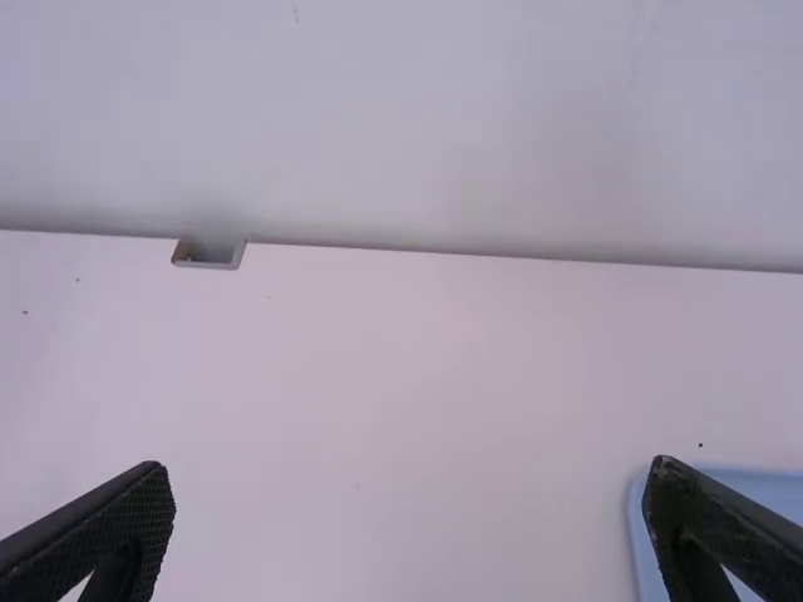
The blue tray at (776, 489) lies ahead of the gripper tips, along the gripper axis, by 177 mm.
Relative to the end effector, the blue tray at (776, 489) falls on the right.
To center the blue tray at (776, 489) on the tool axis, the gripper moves 255 mm to the right and 187 mm down.
